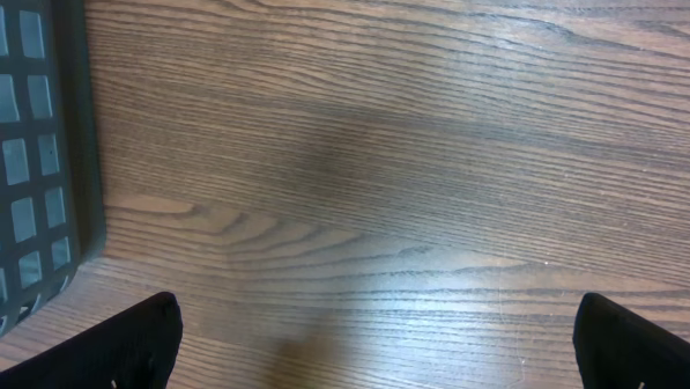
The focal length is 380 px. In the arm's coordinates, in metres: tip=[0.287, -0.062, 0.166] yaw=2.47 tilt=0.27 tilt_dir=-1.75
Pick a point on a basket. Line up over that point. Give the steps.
Basket: pixel (35, 146)
Going straight down, the gripper lands at: (403, 176)
Gap right in the image ~ -0.232 m
Gap up in the image ~ 0.022 m
Image right, in the arm's axes = (cos(yaw), sin(yaw)) = (cos(2.47), sin(2.47)) = (-0.783, 0.622)
Image up, in the arm's axes = (-sin(yaw), cos(yaw)) = (-0.622, -0.783)
Move = gap right * image right + gap up * image up = -0.232 * (-0.783, 0.622) + 0.022 * (-0.622, -0.783) = (0.168, -0.162) m
Goal = tip + move = (0.287, -0.062) + (0.168, -0.162) = (0.455, -0.224) m
Distance to move = sqrt(0.168**2 + (-0.162)**2) = 0.233 m
Already lined up (within 0.02 m)? 0.233 >= 0.02, so no
